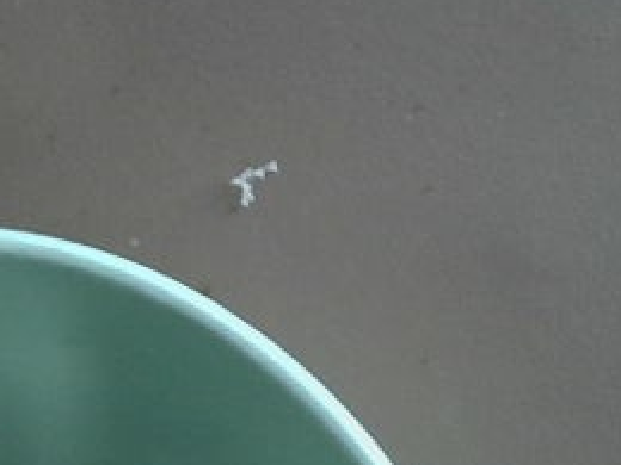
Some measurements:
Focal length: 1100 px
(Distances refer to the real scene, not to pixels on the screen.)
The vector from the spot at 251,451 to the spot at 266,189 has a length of 1.8 in.
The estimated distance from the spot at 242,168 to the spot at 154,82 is 0.8 in.
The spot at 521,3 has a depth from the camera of 7.2 in.
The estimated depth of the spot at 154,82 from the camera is 7.3 in.
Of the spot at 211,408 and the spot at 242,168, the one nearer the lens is the spot at 211,408.
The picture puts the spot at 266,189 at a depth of 7.2 in.
